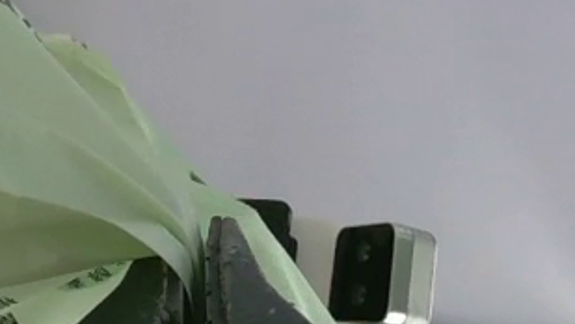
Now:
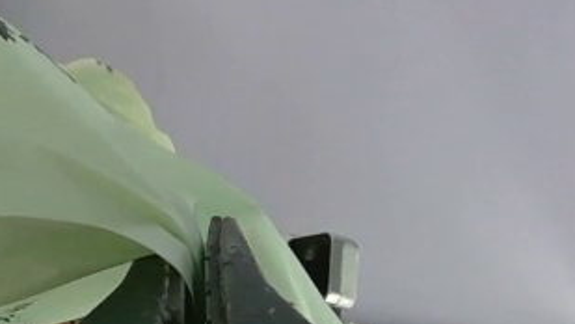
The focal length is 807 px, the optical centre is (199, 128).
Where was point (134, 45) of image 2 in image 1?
[124, 18]
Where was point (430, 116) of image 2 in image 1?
[426, 99]
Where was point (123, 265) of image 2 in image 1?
moved
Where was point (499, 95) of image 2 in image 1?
[497, 79]
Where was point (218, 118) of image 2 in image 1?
[209, 95]
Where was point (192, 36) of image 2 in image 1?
[184, 10]
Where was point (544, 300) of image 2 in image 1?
[536, 291]
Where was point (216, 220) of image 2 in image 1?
on the gripper
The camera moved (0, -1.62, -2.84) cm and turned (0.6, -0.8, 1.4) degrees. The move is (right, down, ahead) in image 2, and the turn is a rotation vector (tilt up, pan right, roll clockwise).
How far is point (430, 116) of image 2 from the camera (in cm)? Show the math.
In image 1: (426, 99)
Lens distortion: small
Without the rotation = (426, 99) rotated by (-0.6, 0.8, -1.4) degrees = (437, 102)
Disparity in y = 102 − 116 = -14 px
Pixels from centre = 102 − 128 = -26 px
Depth = (focal length × move down − pixels from centre × move ahead) ÷ disparity = (807 × (-1.62) − (-26) × (-2.84)) ÷ (-14) = (-1307.34 − 73.84) ÷ (-14) = -1381.18 ÷ (-14) = 98.7 cm
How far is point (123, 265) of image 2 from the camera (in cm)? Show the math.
In image 1: it moved, so can't triangulate
Estimated depth ≈ 12.8 cm
